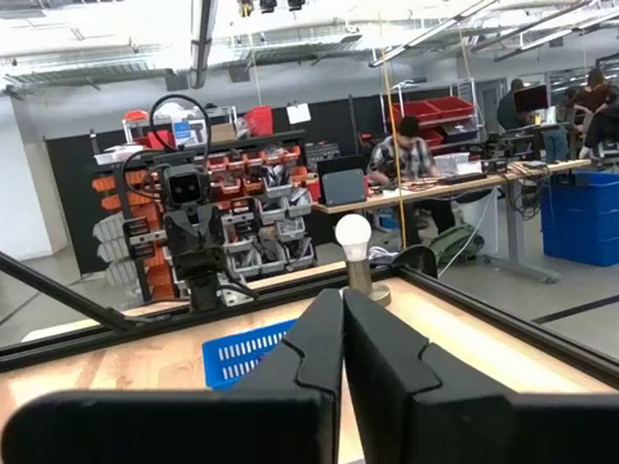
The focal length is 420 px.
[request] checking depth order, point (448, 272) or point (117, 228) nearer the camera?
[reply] point (117, 228)
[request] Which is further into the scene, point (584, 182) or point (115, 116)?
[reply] point (115, 116)
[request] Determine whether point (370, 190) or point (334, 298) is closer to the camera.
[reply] point (334, 298)
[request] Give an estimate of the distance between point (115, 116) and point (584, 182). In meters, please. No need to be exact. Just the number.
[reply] 4.3
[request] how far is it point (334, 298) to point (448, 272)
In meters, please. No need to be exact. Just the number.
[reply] 3.2
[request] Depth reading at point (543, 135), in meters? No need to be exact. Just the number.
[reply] 3.3
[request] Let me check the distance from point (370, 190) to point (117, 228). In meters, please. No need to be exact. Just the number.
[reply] 1.5
